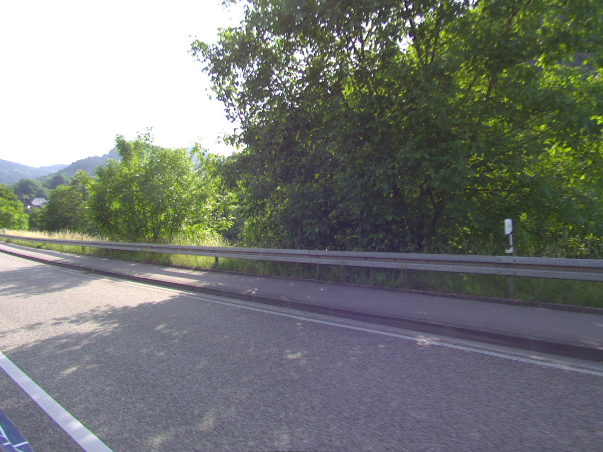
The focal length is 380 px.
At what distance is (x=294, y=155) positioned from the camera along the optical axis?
10.5 metres

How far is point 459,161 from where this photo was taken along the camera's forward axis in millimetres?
7563

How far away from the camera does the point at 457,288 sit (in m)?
6.88

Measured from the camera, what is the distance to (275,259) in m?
9.58

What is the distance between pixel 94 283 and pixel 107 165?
1026 cm

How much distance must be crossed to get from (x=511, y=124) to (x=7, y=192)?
85103 millimetres

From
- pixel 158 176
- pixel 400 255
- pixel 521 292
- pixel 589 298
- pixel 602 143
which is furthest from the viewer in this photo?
pixel 158 176

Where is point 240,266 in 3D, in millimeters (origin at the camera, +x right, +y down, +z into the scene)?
(-1732, 1122, 10621)

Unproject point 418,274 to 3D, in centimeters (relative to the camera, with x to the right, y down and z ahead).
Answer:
(233, 95, 762)

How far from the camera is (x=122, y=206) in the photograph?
18.9 m

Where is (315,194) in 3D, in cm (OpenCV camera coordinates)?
(35, -80, 978)

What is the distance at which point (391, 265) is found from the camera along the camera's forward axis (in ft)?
24.6

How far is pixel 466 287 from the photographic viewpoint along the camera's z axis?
6819 millimetres

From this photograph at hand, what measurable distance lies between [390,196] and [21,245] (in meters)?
32.1

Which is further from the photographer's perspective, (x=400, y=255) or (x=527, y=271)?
(x=400, y=255)

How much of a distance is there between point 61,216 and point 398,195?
84.8 metres

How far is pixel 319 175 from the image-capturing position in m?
10.2

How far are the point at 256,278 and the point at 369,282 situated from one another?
3214mm

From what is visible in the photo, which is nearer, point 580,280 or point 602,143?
point 580,280

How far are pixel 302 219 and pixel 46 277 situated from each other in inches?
375

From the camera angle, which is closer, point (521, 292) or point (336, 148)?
point (521, 292)

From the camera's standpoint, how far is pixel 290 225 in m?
10.6

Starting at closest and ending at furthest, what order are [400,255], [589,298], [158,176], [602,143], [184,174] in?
[589,298] < [400,255] < [602,143] < [158,176] < [184,174]
